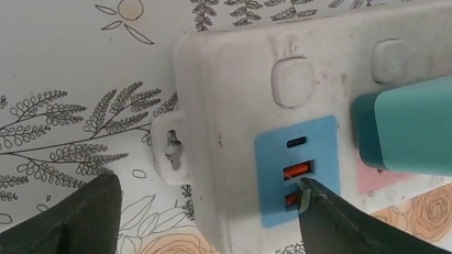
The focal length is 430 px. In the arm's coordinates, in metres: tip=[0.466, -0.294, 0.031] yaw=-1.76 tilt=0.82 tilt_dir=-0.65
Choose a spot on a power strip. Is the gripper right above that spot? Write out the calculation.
Power strip: pixel (340, 53)
Spot straight below the gripper: (207, 184)
Offset right in the image: about 0.042 m
Offset up in the image: about 0.045 m
Image right, in the arm's axes = (cos(yaw), sin(yaw)) = (cos(-1.76), sin(-1.76)) = (-0.188, -0.982)
Image up, in the arm's axes = (-sin(yaw), cos(yaw)) = (0.982, -0.188)
Move = offset right * image right + offset up * image up = 0.042 * (-0.188, -0.982) + 0.045 * (0.982, -0.188) = (0.036, -0.050) m
New position = tip + move = (0.466, -0.294) + (0.036, -0.050) = (0.502, -0.344) m
Length of the move = sqrt(0.036^2 + (-0.050)^2) = 0.062 m
Lined up (within 0.02 m)? 0.062 >= 0.02, so no
